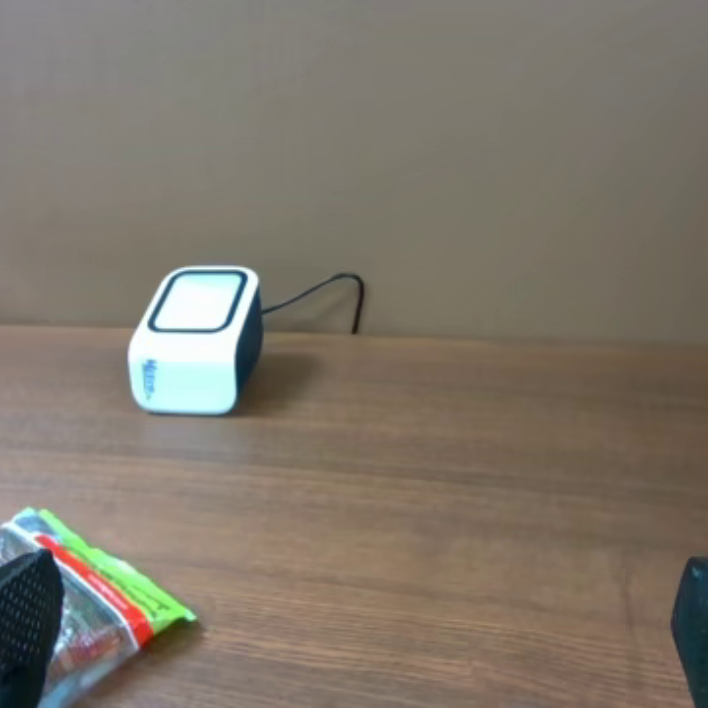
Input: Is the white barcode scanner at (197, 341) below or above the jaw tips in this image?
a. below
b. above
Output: b
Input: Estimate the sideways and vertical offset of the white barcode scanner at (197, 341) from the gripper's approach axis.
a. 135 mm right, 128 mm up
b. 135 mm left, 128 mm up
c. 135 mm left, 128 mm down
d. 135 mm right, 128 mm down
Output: c
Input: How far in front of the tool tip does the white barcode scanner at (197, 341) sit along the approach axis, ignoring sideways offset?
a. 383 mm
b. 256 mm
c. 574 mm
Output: a
